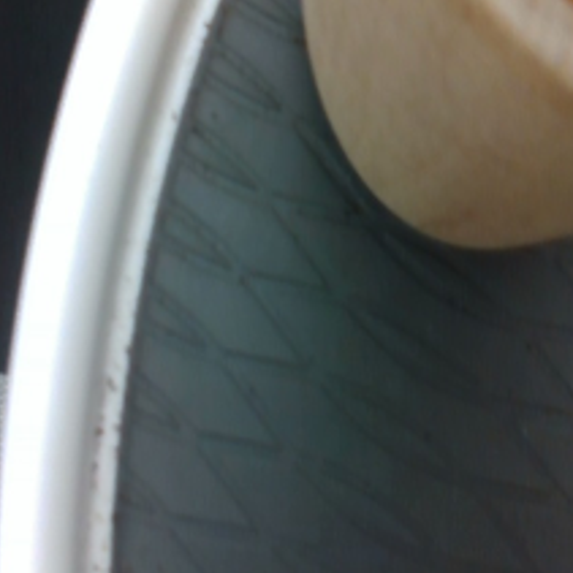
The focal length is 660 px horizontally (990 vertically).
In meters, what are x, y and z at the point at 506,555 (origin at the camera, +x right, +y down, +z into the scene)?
(0.038, 0.031, 0.115)

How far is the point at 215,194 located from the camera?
11.4 cm

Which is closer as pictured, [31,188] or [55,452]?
[55,452]

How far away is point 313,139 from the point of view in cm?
11.5

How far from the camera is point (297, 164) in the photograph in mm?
115

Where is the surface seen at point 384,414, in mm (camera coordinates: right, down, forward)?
(17, 15, 114)

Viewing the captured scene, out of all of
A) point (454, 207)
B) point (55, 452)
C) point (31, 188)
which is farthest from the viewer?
point (31, 188)

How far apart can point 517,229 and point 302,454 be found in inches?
1.86

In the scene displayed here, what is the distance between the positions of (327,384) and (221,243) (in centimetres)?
2.4

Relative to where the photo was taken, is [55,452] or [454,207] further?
[55,452]

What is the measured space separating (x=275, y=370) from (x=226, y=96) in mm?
32

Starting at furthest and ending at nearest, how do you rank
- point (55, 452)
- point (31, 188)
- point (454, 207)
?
point (31, 188) > point (55, 452) > point (454, 207)

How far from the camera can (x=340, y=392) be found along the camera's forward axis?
4.50 inches

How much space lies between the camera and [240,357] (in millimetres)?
114

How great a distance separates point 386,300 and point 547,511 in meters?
0.037

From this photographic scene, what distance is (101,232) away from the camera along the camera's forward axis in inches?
4.15

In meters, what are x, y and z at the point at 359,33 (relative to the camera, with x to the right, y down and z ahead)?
(0.008, -0.018, 0.070)

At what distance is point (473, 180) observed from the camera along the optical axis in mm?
71

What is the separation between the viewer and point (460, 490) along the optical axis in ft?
0.376

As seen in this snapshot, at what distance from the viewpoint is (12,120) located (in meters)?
0.298

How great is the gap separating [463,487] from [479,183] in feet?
0.179

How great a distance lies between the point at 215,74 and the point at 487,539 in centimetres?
7.0
